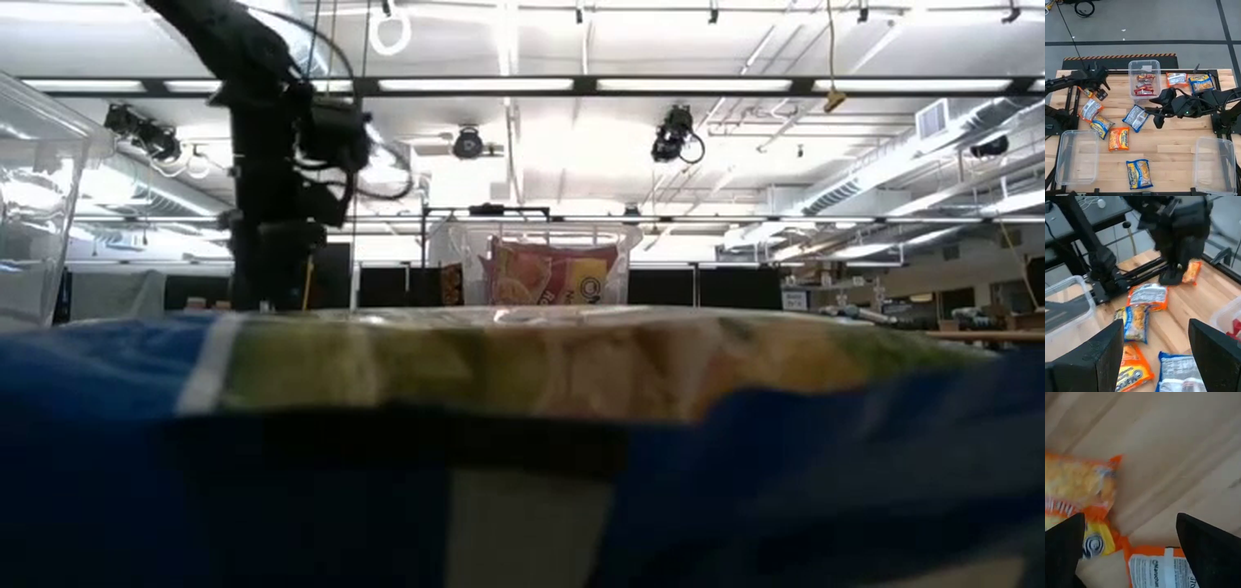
Operator: Forward distance along the gripper's axis, fingertips to the orange packet seen at column 1066, row 487? (Unit: metres)
Robot: 0.063 meters
Operator: need to line the fingers up with the orange packet seen at column 1066, row 487, which way, left or right?
Robot: Left
